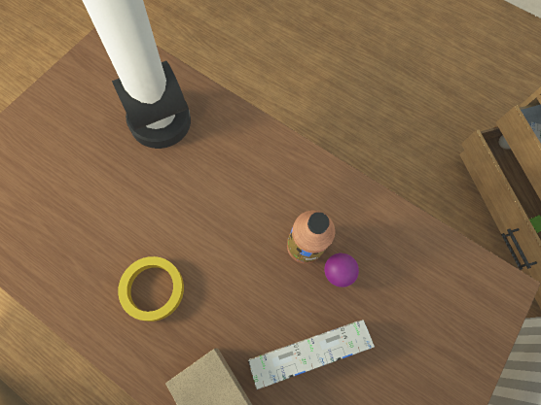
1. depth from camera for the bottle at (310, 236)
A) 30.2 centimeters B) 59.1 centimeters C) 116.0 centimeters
B
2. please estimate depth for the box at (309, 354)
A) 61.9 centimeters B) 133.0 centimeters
A
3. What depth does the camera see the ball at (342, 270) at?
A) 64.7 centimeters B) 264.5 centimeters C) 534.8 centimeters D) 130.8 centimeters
A
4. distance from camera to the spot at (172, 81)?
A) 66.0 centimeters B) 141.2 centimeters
A
